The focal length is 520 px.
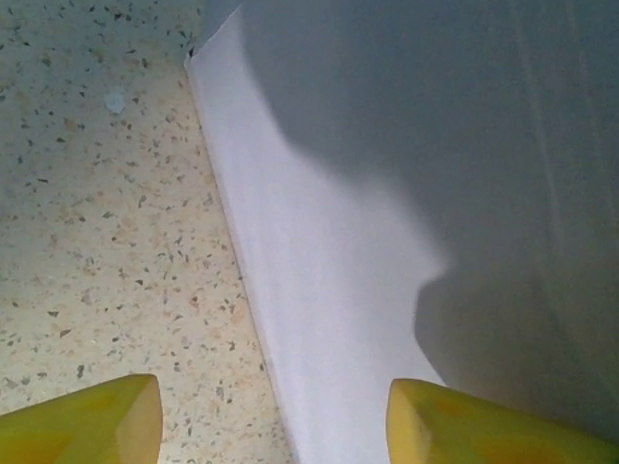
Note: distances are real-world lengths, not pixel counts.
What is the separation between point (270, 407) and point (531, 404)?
14.6cm

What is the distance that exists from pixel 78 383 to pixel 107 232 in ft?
0.170

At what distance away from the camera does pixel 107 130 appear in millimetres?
178

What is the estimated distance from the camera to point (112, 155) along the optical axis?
0.588 feet

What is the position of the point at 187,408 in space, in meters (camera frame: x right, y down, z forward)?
(-0.046, 0.067, 0.194)

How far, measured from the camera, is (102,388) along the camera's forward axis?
0.269ft

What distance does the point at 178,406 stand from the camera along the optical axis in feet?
0.631

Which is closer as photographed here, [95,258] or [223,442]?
[95,258]

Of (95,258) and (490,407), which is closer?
(490,407)

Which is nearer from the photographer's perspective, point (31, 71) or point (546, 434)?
point (546, 434)

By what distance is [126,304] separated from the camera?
18.1 centimetres

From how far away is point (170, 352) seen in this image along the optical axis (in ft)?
0.626

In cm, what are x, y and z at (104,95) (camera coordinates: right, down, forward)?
(-7.3, -4.9, 17.8)

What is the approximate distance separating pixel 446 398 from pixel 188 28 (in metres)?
0.172

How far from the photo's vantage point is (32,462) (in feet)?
0.230

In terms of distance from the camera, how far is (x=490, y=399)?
9.7cm

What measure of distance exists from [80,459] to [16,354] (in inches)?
4.59

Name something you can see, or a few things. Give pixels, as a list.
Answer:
- box (440, 163)
